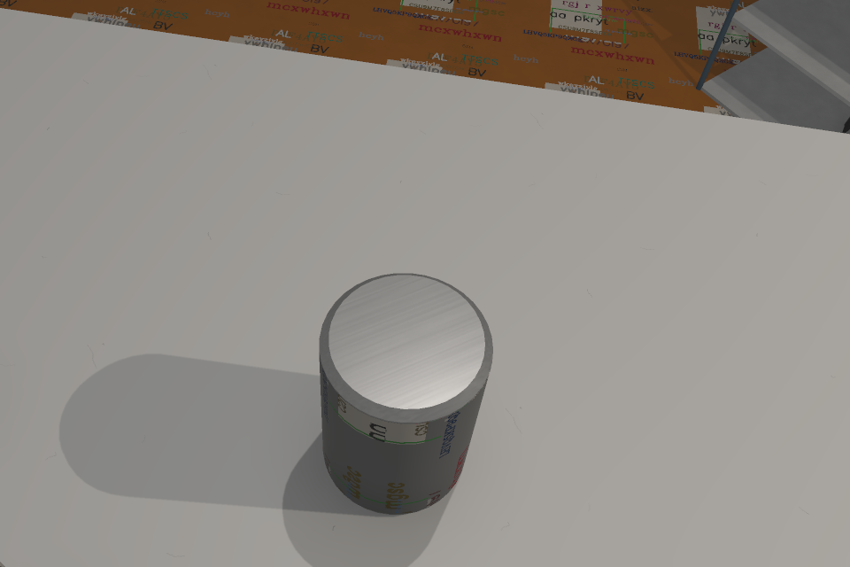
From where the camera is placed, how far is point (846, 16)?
1837 mm

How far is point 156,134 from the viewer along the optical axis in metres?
0.57

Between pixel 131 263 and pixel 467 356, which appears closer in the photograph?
pixel 467 356

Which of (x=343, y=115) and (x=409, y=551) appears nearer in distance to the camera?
(x=409, y=551)

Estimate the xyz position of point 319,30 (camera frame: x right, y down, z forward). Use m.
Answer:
(-0.238, -0.568, 1.983)

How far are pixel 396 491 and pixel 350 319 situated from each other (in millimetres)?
91

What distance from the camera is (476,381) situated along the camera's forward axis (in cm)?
36.4

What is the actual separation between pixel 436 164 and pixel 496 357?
0.487 feet

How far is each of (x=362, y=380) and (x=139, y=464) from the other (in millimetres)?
156

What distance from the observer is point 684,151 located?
60.4 centimetres

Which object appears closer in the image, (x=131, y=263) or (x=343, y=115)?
(x=131, y=263)

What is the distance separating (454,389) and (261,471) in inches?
5.53

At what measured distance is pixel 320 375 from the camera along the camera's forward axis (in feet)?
1.25

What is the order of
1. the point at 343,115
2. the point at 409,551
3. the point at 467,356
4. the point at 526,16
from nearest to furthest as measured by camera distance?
1. the point at 467,356
2. the point at 409,551
3. the point at 343,115
4. the point at 526,16

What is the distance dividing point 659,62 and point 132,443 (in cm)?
180.0

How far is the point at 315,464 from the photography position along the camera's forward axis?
17.82 inches

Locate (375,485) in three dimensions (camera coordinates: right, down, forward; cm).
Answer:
(-2.3, 9.3, 40.9)

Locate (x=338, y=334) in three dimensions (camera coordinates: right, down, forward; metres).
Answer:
(-0.036, 0.021, 0.370)

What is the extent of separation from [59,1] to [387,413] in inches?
75.99

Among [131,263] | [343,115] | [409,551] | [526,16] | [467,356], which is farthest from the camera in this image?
[526,16]

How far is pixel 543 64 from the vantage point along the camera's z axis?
6.483 ft

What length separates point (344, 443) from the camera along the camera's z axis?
0.39 metres

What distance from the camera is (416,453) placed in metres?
0.38
